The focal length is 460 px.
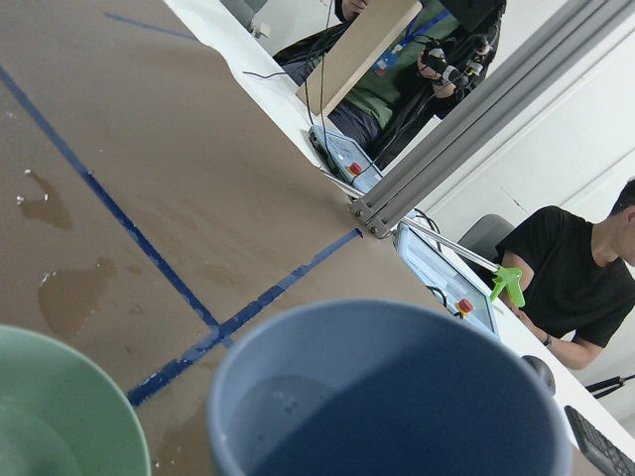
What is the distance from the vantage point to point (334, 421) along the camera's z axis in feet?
0.587

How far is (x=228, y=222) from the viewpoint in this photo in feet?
1.432

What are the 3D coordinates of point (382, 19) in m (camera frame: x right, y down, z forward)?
(0.167, -0.570, 1.202)

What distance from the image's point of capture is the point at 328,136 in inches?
44.99

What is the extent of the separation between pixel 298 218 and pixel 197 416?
303mm

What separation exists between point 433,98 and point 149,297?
151.0cm

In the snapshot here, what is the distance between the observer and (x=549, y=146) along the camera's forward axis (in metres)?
2.298

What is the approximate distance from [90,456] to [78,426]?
1.4cm

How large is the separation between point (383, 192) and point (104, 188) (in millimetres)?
394

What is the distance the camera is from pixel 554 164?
2.313 meters

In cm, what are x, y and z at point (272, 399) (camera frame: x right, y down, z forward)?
(-1.7, 5.9, 16.6)

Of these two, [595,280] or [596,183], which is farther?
[596,183]

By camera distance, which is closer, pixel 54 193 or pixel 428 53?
pixel 54 193

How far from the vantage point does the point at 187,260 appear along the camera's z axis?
0.359 meters

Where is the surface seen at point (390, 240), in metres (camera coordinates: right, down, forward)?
(0.110, 0.006, 0.706)

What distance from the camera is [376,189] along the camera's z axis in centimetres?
65.4

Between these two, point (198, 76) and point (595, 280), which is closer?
point (198, 76)

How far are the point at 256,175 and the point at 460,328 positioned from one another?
1.352 ft

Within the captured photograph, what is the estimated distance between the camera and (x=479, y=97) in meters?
0.576

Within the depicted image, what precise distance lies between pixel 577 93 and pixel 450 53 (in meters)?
1.142

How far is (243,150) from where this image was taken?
1.865 ft

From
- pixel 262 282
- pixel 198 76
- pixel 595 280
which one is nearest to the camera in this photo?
pixel 262 282

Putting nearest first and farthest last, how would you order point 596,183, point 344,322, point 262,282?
point 344,322
point 262,282
point 596,183
